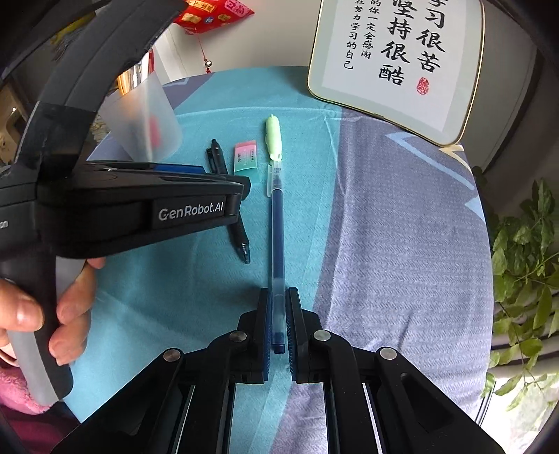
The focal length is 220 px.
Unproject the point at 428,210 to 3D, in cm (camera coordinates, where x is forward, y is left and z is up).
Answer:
(14.3, -12.2, 2.3)

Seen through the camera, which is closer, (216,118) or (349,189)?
(349,189)

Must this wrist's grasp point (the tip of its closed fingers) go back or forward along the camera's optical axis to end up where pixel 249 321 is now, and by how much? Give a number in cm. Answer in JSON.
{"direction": "back", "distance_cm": 3.6}

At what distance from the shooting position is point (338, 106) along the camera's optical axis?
212mm

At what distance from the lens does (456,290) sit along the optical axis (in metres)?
0.112

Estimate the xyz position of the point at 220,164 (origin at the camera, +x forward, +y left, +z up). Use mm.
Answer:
(186, 53, 68)

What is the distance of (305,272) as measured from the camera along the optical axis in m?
0.135

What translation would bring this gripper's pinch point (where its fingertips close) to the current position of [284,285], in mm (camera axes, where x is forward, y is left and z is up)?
(3, -3, 8)

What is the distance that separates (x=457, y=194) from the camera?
0.472 ft

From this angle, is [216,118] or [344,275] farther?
[216,118]

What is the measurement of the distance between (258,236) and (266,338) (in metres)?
0.081

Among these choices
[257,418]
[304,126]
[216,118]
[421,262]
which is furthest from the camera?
[216,118]

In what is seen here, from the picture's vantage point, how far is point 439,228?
0.135m

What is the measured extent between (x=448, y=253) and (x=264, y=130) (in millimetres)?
207

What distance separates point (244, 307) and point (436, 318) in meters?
0.128

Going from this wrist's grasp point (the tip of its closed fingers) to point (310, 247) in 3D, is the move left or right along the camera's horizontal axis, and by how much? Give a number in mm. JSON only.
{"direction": "right", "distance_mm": 21}

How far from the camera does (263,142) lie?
197 mm

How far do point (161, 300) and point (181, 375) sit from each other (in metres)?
0.091

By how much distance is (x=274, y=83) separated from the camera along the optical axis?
26.3cm

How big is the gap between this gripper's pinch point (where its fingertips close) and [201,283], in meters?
0.055

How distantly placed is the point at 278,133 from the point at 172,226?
0.158 metres

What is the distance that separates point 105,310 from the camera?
136 mm

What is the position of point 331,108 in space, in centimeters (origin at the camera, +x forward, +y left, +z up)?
(21.2, -6.3, 15.2)

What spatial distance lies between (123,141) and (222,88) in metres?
0.195

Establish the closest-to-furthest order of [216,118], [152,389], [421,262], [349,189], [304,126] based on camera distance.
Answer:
[152,389], [421,262], [349,189], [304,126], [216,118]

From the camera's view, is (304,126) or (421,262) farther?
(304,126)

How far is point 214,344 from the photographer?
7.2 centimetres
